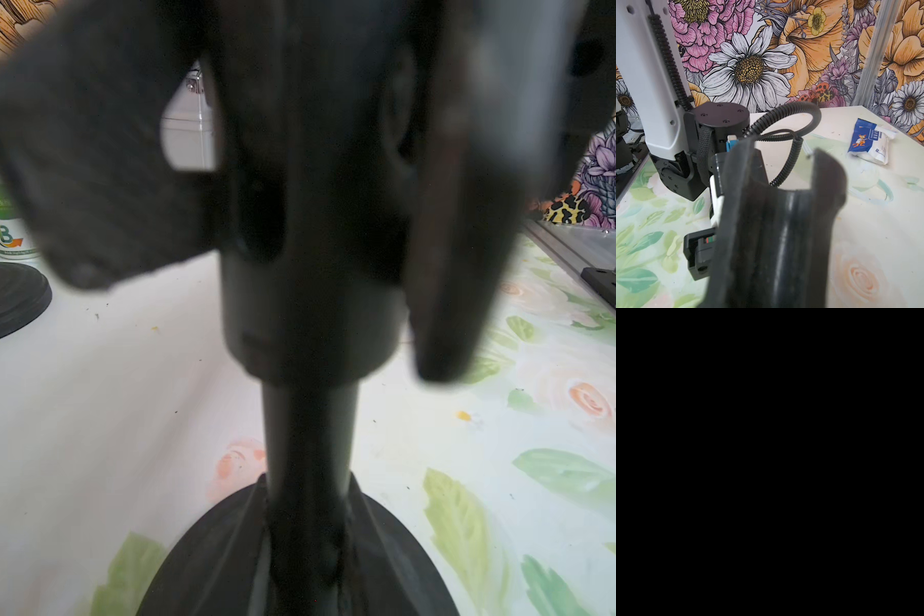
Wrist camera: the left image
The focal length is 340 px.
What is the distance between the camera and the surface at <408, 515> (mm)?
Around 166 mm.

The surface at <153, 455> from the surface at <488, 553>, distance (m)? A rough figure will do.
Around 0.17 m.

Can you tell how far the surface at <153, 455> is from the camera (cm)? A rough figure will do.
Around 19 cm.

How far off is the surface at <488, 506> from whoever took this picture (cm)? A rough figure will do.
Around 17 cm.

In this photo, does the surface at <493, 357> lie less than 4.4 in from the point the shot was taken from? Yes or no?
No.

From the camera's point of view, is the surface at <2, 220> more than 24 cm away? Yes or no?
Yes.

